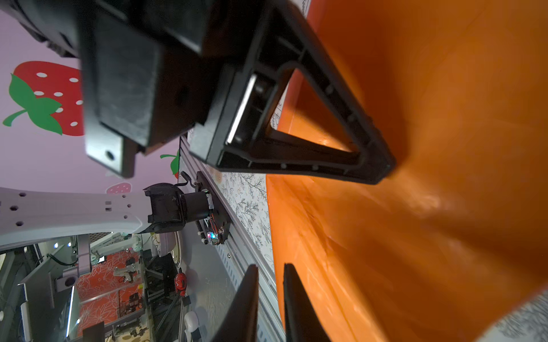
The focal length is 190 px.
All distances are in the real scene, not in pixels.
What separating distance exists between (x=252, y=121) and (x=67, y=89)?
64.4cm

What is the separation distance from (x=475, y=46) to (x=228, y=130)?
10.1 centimetres

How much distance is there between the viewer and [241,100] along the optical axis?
0.249 ft

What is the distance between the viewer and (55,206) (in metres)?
0.25

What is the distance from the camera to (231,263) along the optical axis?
0.41m

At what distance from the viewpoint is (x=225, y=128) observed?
0.08 metres

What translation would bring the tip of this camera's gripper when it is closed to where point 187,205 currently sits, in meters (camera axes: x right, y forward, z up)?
(-0.177, 0.315, -0.024)

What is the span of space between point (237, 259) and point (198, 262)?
284 mm

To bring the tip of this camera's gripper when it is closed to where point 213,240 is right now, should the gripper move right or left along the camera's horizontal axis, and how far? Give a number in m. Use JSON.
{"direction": "left", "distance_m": 0.126}

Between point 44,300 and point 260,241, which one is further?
point 44,300

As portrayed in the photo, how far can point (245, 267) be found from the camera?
0.37m

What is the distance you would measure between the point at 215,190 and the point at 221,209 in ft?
0.21

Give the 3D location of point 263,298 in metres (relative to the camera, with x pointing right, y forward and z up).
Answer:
(-0.011, 0.323, -0.205)

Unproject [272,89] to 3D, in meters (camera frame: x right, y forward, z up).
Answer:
(0.001, 0.078, 0.030)

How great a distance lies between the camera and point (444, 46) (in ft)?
0.26

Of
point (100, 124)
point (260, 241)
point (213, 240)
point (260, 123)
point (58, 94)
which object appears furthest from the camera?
point (58, 94)

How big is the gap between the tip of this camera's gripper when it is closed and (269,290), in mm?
254

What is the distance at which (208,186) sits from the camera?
1.561 ft

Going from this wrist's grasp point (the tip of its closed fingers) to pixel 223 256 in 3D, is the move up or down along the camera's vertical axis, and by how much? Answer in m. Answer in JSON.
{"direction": "down", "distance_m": 0.139}

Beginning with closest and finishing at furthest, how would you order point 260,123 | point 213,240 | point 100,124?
point 100,124, point 260,123, point 213,240

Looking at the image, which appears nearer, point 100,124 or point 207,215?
point 100,124

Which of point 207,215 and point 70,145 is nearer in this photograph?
point 207,215

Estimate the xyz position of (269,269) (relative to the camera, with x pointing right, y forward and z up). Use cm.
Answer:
(-0.2, 30.8, -15.3)

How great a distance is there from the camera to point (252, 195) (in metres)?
0.34

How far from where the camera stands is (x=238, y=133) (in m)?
0.08

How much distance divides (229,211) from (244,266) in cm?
10.5
